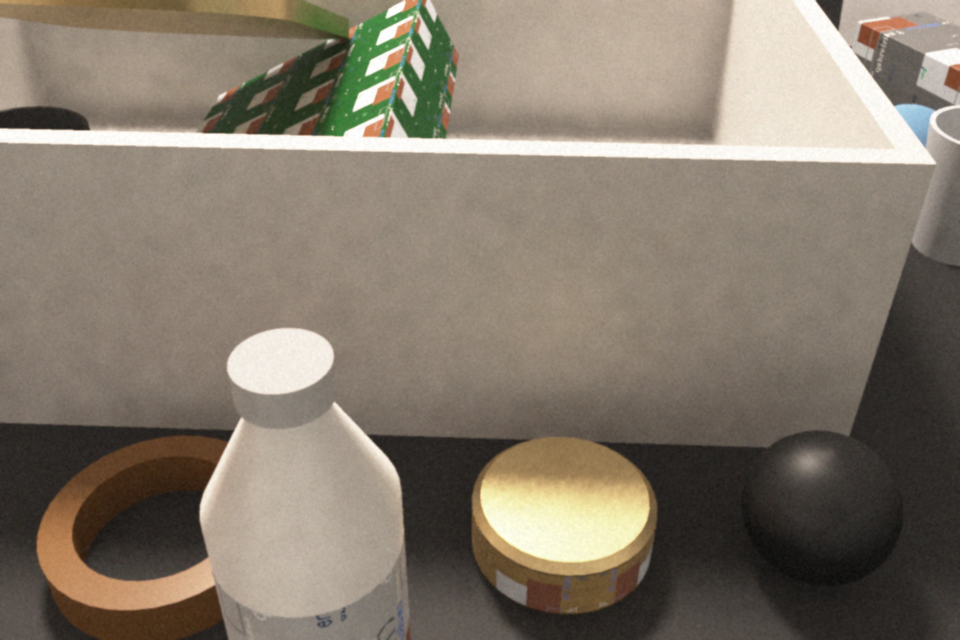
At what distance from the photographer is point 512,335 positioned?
18.72 inches

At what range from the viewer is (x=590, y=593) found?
41.4 centimetres

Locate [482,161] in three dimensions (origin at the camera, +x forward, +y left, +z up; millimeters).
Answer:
(419, -1, 70)

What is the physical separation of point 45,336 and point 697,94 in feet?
1.804

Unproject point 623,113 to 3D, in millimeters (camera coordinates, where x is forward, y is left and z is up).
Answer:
(815, -123, 176)

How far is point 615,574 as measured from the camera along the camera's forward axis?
1.353 ft

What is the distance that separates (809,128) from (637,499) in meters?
0.251

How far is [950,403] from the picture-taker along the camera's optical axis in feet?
1.781

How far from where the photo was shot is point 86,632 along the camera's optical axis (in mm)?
416

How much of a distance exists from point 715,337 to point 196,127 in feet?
1.748

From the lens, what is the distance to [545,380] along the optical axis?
492mm

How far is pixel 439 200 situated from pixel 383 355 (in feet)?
0.314

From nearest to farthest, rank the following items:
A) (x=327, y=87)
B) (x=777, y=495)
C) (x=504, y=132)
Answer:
(x=777, y=495)
(x=327, y=87)
(x=504, y=132)

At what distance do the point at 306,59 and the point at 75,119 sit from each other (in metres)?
0.175

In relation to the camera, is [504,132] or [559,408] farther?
[504,132]

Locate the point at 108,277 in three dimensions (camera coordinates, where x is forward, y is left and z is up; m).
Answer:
(0.465, 0.181, 0.021)

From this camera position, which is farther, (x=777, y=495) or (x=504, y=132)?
(x=504, y=132)

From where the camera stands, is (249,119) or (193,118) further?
(193,118)

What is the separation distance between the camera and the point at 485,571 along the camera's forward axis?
0.435m

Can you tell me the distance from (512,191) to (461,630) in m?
0.196

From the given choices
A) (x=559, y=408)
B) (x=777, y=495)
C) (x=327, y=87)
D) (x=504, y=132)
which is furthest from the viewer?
(x=504, y=132)

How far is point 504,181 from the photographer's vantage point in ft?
1.393

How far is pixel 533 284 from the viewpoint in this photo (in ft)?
1.499
